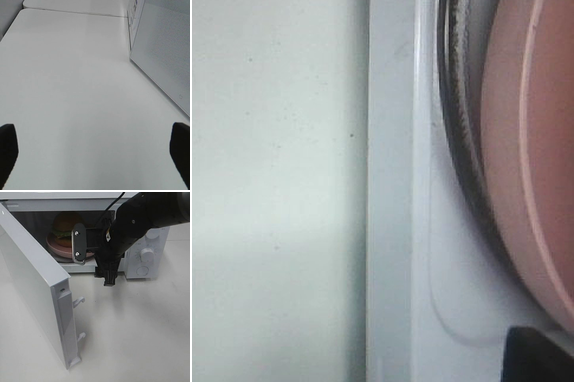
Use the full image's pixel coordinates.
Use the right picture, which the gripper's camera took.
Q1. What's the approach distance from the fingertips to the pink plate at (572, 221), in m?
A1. 0.106 m forward.

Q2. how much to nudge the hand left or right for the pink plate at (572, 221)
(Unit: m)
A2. Close to 0.087 m to the right.

